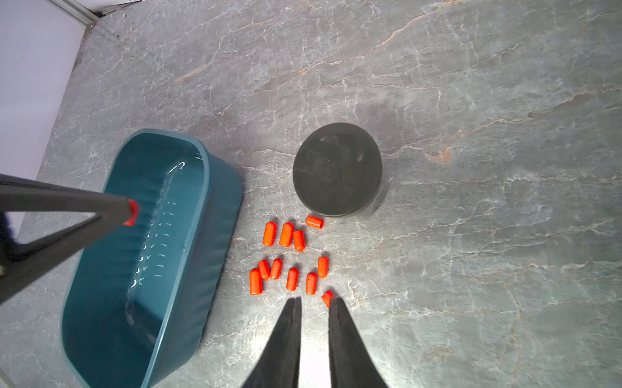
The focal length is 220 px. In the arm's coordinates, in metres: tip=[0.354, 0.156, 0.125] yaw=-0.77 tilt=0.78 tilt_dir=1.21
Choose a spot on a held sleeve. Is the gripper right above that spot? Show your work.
Held sleeve: at (132, 212)
Where the gripper would land: (359, 278)
Error right in the image ~ -0.142 m
Error up in the image ~ 0.046 m
Image right, in the arm's axes = (cos(yaw), sin(yaw)) = (cos(-0.77), sin(-0.77)) = (0.718, -0.696)
Image up, in the arm's axes = (-sin(yaw), cos(yaw)) = (0.696, 0.718)
Move = error right * image right + error up * image up = -0.142 * (0.718, -0.696) + 0.046 * (0.696, 0.718) = (-0.070, 0.132) m
New position = tip + move = (0.354, 0.156) + (-0.070, 0.132) = (0.284, 0.288) m
Distance to move = sqrt((-0.070)**2 + 0.132**2) = 0.149 m
Lined up (within 0.02 m)? 0.149 >= 0.02, so no
